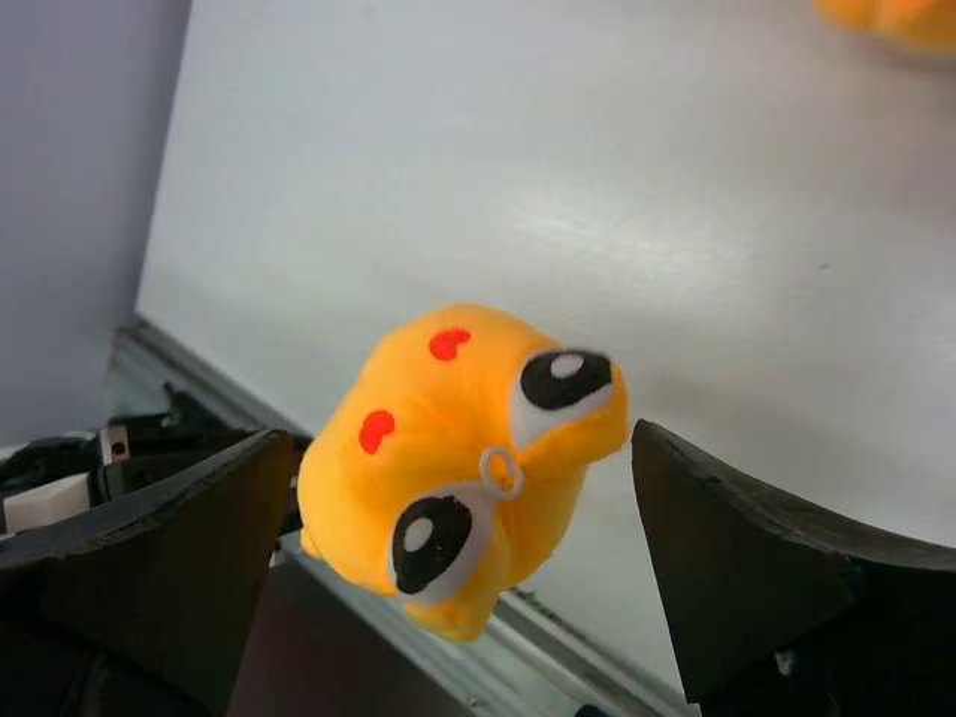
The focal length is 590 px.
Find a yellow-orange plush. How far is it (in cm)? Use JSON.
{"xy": [442, 474], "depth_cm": 16.8}
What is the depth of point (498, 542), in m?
0.158
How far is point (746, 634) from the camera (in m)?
0.085
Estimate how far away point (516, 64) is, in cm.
46.4
